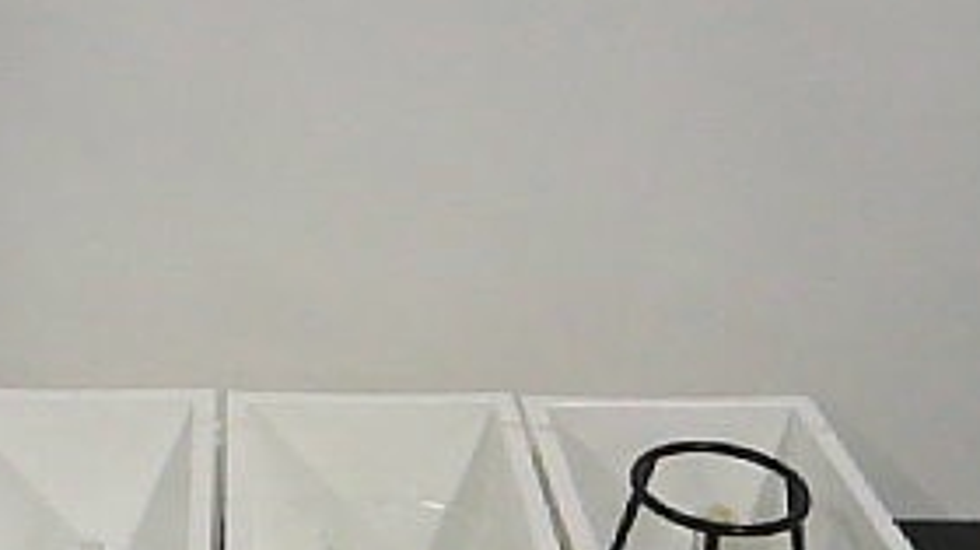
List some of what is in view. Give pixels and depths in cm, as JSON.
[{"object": "black metal tripod stand", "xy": [642, 474], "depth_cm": 90.6}]
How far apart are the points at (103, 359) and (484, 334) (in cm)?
21.5
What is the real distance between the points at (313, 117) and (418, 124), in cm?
5.6
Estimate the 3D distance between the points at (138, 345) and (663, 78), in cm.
32.0
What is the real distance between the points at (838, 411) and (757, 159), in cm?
16.6
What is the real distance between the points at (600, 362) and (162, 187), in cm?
26.5
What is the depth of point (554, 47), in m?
0.90
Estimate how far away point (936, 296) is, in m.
0.97
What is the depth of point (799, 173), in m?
0.93
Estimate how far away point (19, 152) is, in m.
0.92
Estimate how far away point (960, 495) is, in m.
1.02
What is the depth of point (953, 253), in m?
0.96
